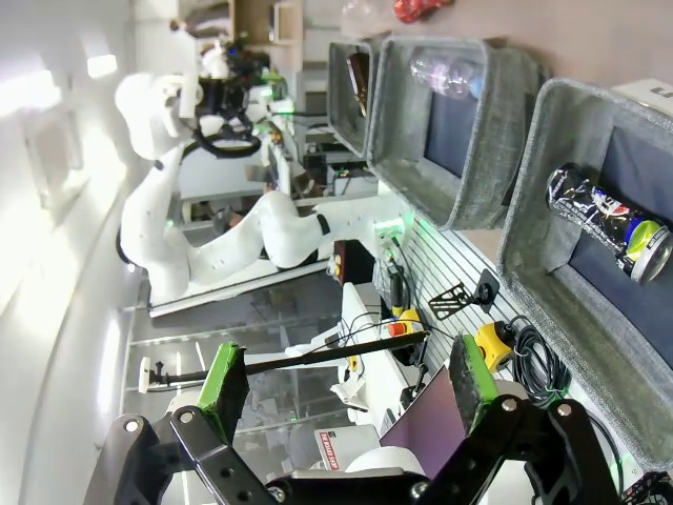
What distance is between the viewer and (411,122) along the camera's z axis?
61.3 cm

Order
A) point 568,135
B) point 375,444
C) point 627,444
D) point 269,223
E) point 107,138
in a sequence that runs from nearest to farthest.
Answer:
point 627,444
point 568,135
point 269,223
point 375,444
point 107,138

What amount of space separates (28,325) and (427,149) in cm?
256.9

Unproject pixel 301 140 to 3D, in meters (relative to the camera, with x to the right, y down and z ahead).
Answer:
(-0.257, -0.866, 2.687)

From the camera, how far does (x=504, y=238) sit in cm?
36.9

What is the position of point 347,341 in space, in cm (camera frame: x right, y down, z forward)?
(3.7, 28.1, 129.8)

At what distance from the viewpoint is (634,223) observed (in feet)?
0.812

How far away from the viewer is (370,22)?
758 mm

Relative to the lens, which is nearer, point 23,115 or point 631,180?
point 631,180

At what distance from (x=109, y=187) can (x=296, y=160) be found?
83.92 inches

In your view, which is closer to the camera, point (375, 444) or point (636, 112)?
point (636, 112)

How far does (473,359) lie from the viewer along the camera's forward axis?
0.119 metres

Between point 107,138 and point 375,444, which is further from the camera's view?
point 107,138

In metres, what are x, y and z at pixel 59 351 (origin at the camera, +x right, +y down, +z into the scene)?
(-1.994, 0.663, 2.191)

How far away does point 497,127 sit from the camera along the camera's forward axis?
0.354 m

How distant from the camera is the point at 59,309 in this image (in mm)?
2296

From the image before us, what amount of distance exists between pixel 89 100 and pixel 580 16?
403.0 cm

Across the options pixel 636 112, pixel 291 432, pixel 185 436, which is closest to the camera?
pixel 185 436

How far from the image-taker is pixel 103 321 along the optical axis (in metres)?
2.958

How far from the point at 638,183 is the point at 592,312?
0.474 ft

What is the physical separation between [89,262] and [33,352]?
3.880ft

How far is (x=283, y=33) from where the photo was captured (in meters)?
2.097

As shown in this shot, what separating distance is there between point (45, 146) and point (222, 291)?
2.022 m
